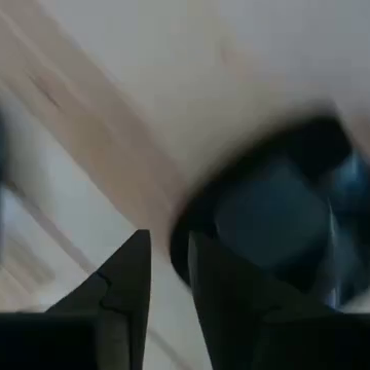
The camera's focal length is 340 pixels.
From the fingertips, the distance to the squarish plate located at (292, 226) comes to 6.3 cm.
